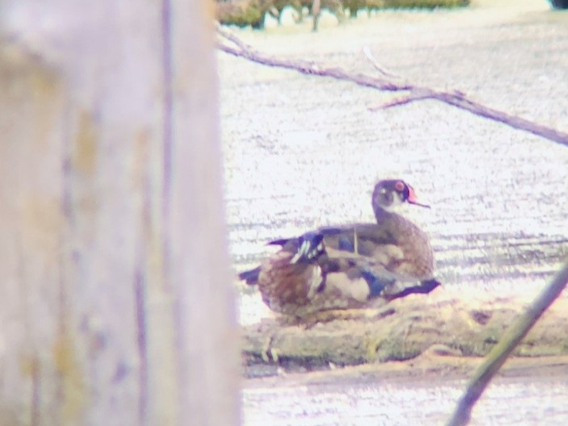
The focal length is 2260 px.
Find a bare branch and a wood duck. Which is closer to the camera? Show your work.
Bare branch: pixel (547, 289), depth ≈ 297.0 cm
Wood duck: pixel (325, 278), depth ≈ 409.6 cm
Compare the depths: 297.0 < 409.6
Closer: bare branch
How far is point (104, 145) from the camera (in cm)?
245.2
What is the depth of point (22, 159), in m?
2.450
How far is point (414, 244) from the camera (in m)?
4.414
